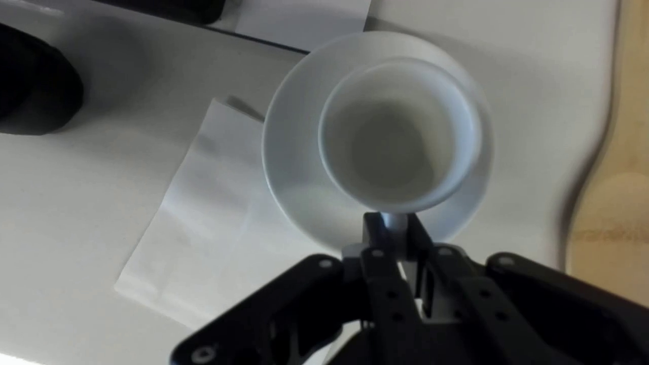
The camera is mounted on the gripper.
**Give me the depth of pixel x=463, y=295. Measure in inches. Roughly is fine. Return JSON.**
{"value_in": 4}

**Does the gap between the lens and the white plate seen at x=291, y=146 exceed 4.6 in? Return JSON.**
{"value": true}

**So which is further, pixel x=274, y=134 or pixel x=38, y=290? Return JSON.**
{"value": "pixel x=38, y=290"}

